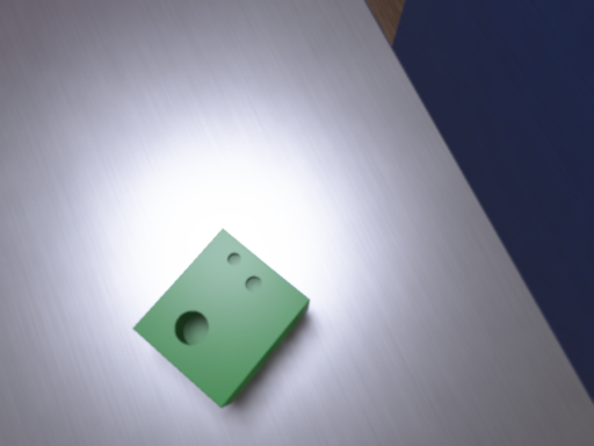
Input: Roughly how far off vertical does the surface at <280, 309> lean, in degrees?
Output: About 90°.
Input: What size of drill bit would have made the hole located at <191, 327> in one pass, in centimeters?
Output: About 1.7 cm.
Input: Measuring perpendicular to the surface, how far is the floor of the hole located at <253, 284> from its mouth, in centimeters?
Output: About 0.6 cm.
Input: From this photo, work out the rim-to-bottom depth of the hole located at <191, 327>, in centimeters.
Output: About 2.3 cm.
